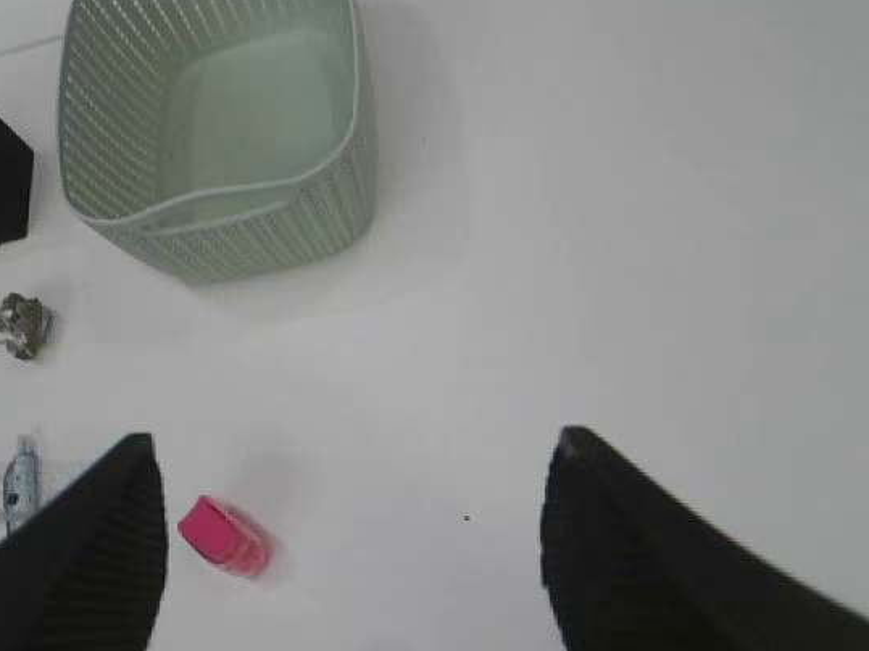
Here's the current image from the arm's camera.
the pink sharpener at (x=226, y=534), width
I need it in m. Answer: approx. 0.025 metres
Tell me how long the pink sharpener at (x=226, y=534) is, end to end. I need it in m. Answer: approx. 0.043 metres
